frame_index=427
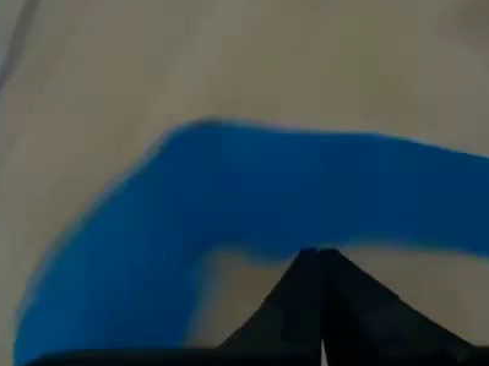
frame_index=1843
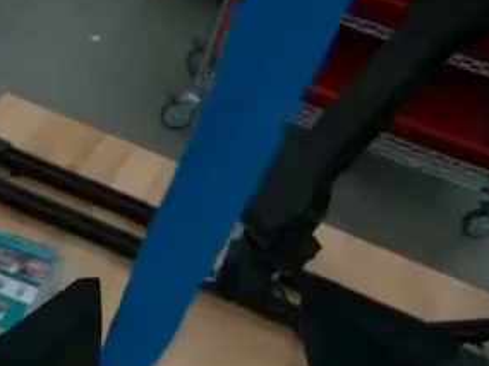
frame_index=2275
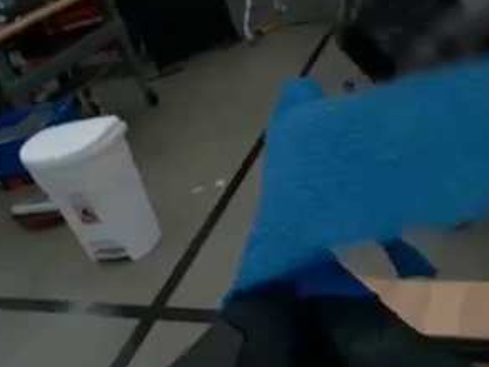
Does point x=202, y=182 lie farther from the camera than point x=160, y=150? No
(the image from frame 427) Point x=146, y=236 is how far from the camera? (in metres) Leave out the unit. 0.161
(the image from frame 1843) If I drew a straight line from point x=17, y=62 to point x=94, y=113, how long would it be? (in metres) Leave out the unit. 0.415
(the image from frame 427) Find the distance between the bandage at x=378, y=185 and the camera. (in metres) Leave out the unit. 0.152
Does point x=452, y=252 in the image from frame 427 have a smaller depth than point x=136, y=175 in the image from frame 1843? Yes
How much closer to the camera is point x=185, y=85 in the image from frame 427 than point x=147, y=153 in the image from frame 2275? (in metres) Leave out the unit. 3.412
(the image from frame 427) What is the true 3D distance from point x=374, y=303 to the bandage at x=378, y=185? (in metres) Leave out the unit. 0.090
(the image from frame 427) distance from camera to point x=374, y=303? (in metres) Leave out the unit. 0.070
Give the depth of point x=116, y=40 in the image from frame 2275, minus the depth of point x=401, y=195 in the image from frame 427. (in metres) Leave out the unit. 4.099
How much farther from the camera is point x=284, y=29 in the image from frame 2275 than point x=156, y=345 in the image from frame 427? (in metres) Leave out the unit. 4.960
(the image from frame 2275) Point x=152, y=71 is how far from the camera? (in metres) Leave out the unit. 5.023
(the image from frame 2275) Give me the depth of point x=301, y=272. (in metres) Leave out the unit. 0.089
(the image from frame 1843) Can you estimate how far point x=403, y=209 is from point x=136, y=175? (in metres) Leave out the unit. 1.650
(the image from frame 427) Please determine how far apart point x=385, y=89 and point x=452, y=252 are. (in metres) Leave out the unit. 0.069
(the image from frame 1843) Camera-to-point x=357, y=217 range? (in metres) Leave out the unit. 2.062
